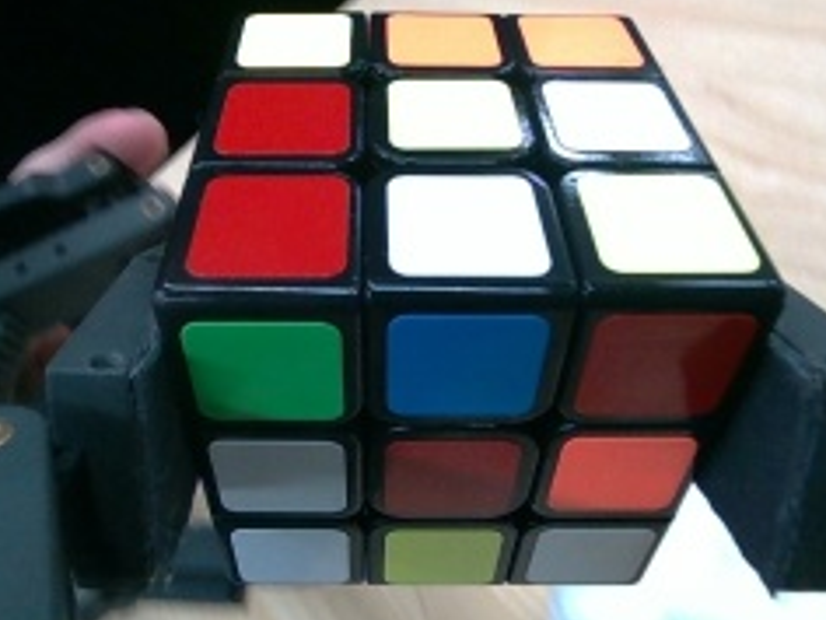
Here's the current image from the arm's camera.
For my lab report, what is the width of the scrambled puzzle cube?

0.058 m

